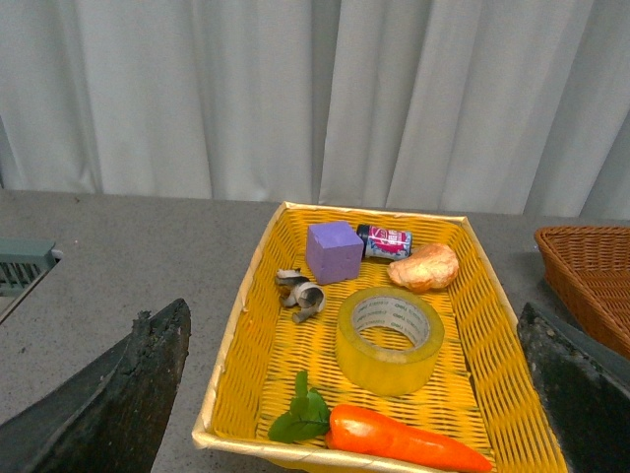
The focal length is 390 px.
Input: The tape and the bread roll: which of them is farther from the lens?
Output: the bread roll
Input: In this picture, how far from the camera is the brown basket near (x=587, y=258)? [millimeters] No need to be exact.
Output: 579 mm
Input: Is the tape more than 300 mm wide, edge to edge? Write 1 for yes and 0 for no.
Output: 0
Input: What is the distance between the tape near (x=386, y=371) and the brown basket near (x=587, y=258), measured point to point? [millimeters] No need to be exact.
Output: 408 mm
